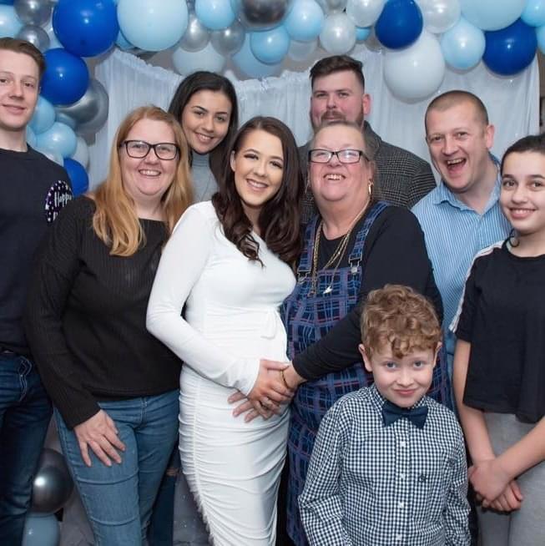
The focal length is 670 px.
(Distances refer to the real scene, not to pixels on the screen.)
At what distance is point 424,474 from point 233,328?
0.65 m

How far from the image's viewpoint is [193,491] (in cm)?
191

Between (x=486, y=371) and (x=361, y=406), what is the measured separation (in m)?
0.38

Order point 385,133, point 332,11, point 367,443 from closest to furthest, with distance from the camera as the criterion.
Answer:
point 367,443, point 332,11, point 385,133

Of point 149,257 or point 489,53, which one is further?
point 489,53

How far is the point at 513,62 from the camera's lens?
3.27 metres

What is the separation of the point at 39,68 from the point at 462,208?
1.53 metres

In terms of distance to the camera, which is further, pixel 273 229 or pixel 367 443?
pixel 273 229

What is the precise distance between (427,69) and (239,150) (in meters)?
1.62

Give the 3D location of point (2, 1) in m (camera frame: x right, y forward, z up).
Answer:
(-1.18, 2.91, 1.18)

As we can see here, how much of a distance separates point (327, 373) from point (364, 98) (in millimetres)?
1731

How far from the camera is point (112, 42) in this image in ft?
10.2

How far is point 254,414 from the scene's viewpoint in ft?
6.26

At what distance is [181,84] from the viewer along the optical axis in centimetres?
275

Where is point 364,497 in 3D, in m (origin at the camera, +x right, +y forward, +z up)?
(0.23, 1.67, -0.56)

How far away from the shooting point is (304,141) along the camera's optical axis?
13.6ft

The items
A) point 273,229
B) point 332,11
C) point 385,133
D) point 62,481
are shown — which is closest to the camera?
point 273,229

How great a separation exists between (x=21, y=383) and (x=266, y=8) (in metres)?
1.96

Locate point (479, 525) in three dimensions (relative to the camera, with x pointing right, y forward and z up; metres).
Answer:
(0.64, 2.07, -0.78)

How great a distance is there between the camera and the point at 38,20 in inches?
117

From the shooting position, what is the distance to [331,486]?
1.71 m

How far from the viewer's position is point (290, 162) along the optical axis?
79.8 inches

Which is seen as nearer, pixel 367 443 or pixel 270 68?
pixel 367 443
